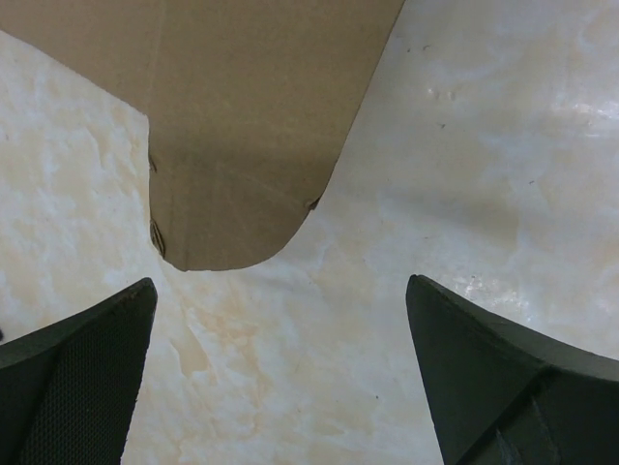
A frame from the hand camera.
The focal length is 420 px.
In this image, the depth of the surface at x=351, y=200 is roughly 19.9 centimeters.
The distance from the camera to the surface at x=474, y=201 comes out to 17.8 centimeters.
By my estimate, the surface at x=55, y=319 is 33.1 centimeters from the camera.
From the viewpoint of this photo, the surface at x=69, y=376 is 8.4 centimeters away.
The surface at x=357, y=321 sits 21.9 centimeters from the camera.
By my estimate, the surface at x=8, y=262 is 33.2 centimeters from the camera.
